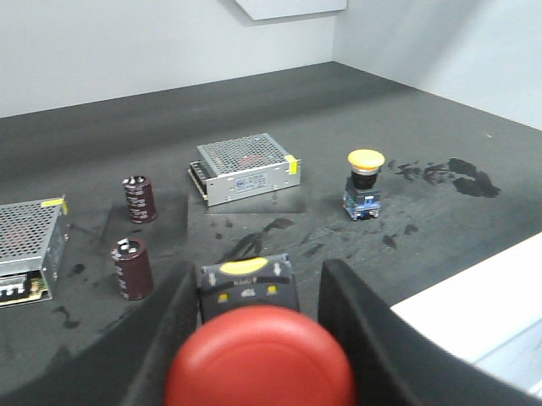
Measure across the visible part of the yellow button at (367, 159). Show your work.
Physical size ≈ 4.0 cm
Endpoints: (348, 159), (384, 159)
Size in the image = 384 - 348 = 36 px
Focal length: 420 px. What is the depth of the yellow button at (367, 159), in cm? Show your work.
Distance = focal length × physical size / size in the image = 420 × 4.0 / 36 = 46.7 cm
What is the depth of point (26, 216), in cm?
45.3
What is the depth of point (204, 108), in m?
0.84
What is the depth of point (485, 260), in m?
0.40
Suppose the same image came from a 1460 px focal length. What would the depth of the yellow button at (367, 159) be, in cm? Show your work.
Distance = focal length × physical size / size in the image = 1460 × 4.0 / 36 = 162.2 cm
